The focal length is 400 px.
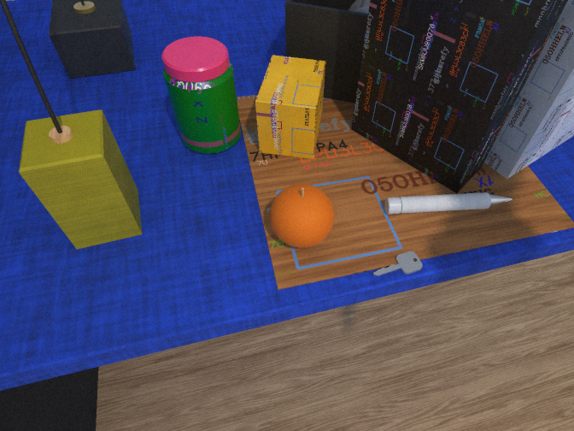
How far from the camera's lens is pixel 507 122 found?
42.2cm

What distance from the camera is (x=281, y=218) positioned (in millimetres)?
365

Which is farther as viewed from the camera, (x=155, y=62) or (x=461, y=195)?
(x=155, y=62)

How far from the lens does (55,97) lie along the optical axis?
554 mm

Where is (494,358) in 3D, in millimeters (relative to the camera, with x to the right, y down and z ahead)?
(588, 404, 1096)

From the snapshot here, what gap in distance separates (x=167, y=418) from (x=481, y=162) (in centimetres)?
96.3

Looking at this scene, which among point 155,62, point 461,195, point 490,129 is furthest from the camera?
point 155,62

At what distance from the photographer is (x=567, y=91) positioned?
0.374 m

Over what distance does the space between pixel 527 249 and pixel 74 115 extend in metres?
0.447

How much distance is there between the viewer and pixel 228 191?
45.0 centimetres

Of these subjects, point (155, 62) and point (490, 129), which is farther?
point (155, 62)

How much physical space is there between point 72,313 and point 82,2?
42.9 cm

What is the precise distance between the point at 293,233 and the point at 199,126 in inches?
6.83

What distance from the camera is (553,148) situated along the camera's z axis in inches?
19.17

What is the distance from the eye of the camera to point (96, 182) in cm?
34.8

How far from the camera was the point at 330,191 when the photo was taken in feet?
1.466

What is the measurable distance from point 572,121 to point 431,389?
832 mm

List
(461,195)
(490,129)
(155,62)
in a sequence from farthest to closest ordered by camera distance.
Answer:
1. (155,62)
2. (461,195)
3. (490,129)

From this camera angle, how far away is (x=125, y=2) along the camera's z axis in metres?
0.723

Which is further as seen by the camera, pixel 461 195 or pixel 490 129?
pixel 461 195

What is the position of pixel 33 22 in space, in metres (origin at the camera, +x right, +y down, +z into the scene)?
(-0.403, -0.308, 0.677)

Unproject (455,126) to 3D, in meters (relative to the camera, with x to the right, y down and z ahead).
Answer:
(0.170, -0.090, 0.394)

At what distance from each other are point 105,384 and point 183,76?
962 mm
